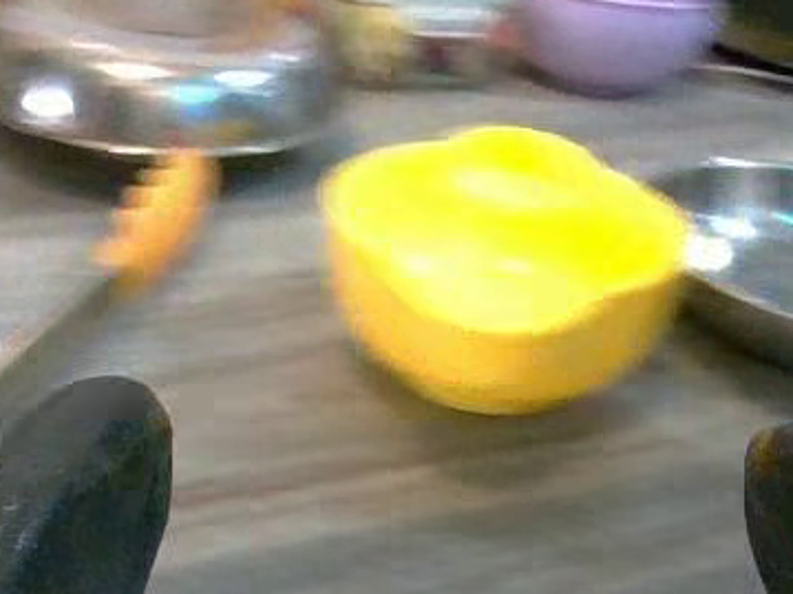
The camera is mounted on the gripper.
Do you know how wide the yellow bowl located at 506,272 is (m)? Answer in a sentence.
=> The yellow bowl located at 506,272 has a width of 0.103 m.
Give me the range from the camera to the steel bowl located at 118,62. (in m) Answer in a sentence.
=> From the viewpoint of this photo, the steel bowl located at 118,62 is 0.349 m away.
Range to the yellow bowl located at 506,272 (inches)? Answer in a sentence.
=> The distance from the camera to the yellow bowl located at 506,272 is 11.5 in.
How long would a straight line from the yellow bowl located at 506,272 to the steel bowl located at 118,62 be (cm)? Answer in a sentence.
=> From the yellow bowl located at 506,272 to the steel bowl located at 118,62 it is 17.9 cm.
